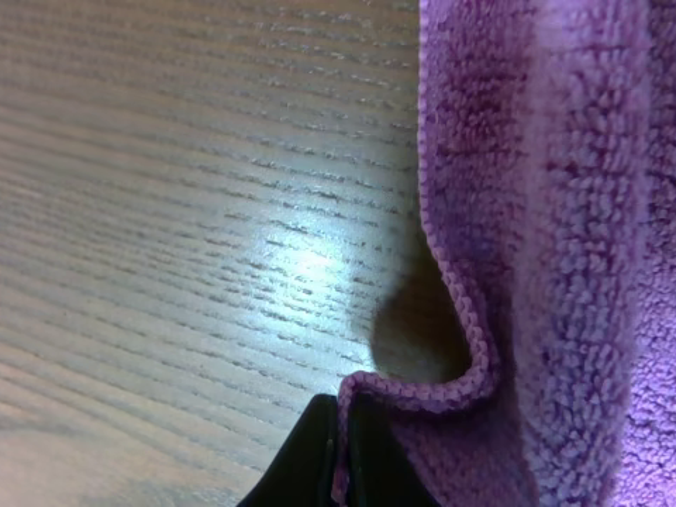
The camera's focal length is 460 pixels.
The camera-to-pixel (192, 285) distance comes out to 117 mm.
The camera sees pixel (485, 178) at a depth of 84 mm.
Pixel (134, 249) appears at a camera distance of 118 mm.
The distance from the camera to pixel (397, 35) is 85 mm.
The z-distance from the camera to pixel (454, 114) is 84 mm.
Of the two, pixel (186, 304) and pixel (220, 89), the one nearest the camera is pixel (220, 89).
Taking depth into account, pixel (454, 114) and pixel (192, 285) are 75 mm apart.
